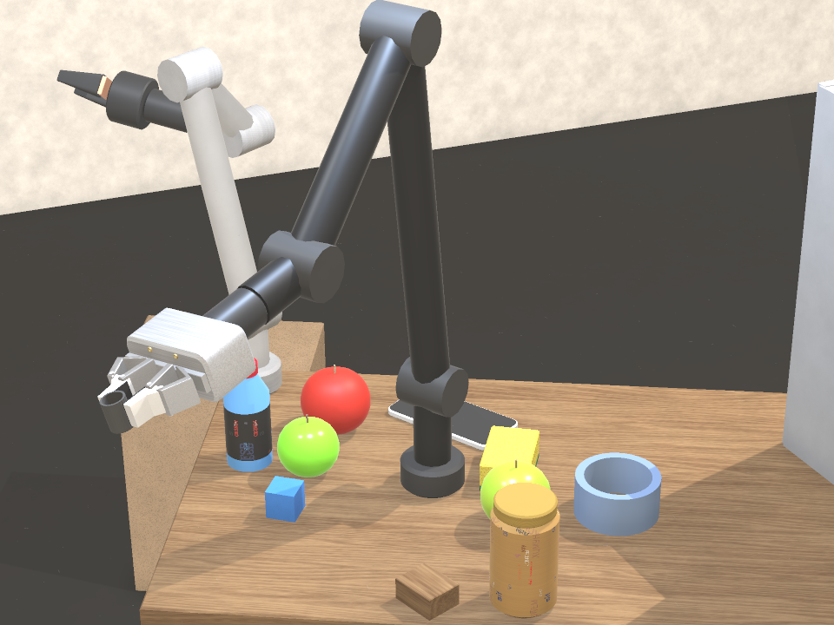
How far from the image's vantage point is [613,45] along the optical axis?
18.017ft

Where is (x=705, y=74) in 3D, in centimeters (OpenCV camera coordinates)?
(85.7, -70.7, 564.5)

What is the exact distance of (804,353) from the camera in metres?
2.176

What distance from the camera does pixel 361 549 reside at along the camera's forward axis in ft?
6.809

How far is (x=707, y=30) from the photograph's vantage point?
18.305ft

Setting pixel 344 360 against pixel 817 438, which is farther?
pixel 344 360

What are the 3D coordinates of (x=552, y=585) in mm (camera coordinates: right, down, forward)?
(140, 281, 1958)

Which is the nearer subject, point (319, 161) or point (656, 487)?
point (656, 487)

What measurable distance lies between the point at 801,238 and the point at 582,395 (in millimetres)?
2685

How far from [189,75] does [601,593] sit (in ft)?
2.510

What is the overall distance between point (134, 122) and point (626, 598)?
87.8 cm

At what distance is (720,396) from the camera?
2.359m

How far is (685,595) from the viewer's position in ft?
6.560

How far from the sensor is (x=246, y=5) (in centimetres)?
504.7

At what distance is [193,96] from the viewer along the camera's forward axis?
88.17 inches

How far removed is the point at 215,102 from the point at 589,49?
331.2cm

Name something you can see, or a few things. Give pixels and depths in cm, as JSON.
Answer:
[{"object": "jar", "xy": [524, 549], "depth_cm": 191.8}]

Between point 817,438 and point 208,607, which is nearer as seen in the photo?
point 208,607
